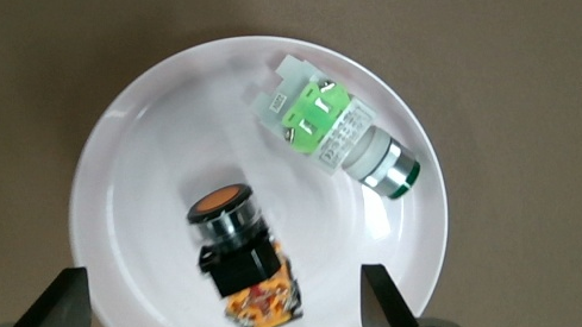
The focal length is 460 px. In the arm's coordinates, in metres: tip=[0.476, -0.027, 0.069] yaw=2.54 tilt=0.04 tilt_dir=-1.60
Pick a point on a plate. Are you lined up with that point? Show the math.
Plate: pixel (145, 189)
Where the gripper would land: (232, 228)
Error right in the picture ≈ -0.046 m
Error up in the picture ≈ 0.011 m
Picture right, in the arm's axes = (cos(yaw), sin(yaw)) = (cos(2.54), sin(2.54)) = (-0.824, 0.566)
Picture up, in the arm's axes = (-sin(yaw), cos(yaw)) = (-0.566, -0.824)
Move = error right × picture right + error up × picture up = -0.046 × (-0.824, 0.566) + 0.011 × (-0.566, -0.824) = (0.032, -0.035) m
Goal = tip + move = (0.476, -0.027) + (0.032, -0.035) = (0.508, -0.062) m
Length of the move = √(0.032² + (-0.035)²) = 0.047 m
Lined up (within 0.02 m)? 0.047 ≥ 0.02, so no
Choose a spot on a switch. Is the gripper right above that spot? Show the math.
Switch: pixel (242, 265)
Where the gripper would land: (232, 228)
Error right in the picture ≈ 0.004 m
Error up in the picture ≈ -0.018 m
Picture right, in the arm's axes = (cos(yaw), sin(yaw)) = (cos(2.54), sin(2.54)) = (-0.824, 0.566)
Picture up, in the arm's axes = (-sin(yaw), cos(yaw)) = (-0.566, -0.824)
Move = error right × picture right + error up × picture up = 0.004 × (-0.824, 0.566) + (-0.018) × (-0.566, -0.824) = (0.007, 0.017) m
Goal = tip + move = (0.476, -0.027) + (0.007, 0.017) = (0.483, -0.010) m
Length of the move = √(0.007² + 0.017²) = 0.018 m
Lined up (within 0.02 m)? 0.018 < 0.02, so yes
